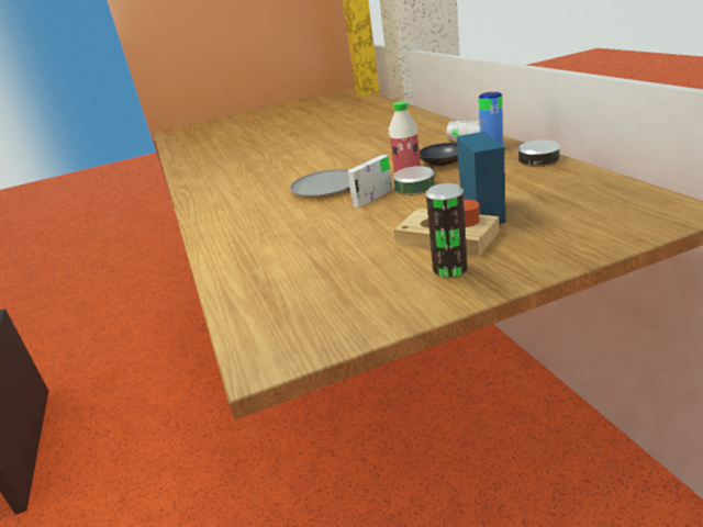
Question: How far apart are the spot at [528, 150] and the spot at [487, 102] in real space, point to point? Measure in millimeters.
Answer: 156 mm

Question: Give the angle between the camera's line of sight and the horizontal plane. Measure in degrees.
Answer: 28 deg

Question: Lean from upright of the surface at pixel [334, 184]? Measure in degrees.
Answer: 87 deg

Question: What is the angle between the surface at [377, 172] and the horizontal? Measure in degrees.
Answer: 90 deg

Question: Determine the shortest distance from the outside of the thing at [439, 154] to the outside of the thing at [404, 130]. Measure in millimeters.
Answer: 20 mm

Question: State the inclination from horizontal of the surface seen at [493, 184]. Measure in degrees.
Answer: 90 deg

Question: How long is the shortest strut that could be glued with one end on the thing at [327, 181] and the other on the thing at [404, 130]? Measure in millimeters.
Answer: 79 mm

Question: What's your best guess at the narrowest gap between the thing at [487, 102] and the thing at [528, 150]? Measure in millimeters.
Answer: 67 mm

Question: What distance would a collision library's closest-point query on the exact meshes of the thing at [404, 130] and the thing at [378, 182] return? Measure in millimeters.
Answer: 47 mm

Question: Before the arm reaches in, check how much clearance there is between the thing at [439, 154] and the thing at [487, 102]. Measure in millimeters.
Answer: 44 mm

